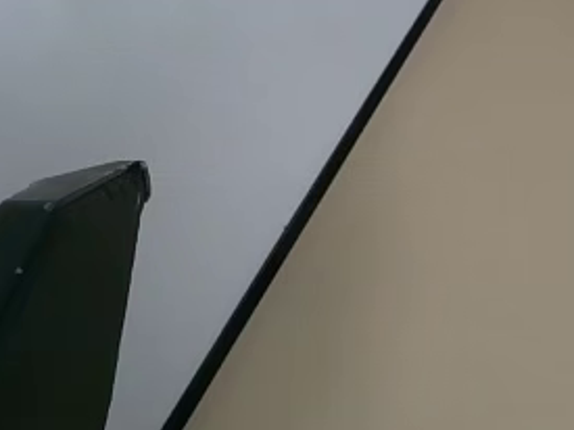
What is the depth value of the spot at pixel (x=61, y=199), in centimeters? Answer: 8.1 centimeters
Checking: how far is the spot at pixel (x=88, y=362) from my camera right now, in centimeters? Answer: 8.7 centimeters
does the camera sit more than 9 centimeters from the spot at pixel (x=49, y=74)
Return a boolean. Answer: true
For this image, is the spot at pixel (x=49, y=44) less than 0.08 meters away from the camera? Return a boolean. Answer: false
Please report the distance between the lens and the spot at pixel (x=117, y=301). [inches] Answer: 3.9 inches
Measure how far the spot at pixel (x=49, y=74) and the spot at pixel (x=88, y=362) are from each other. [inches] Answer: 4.2 inches
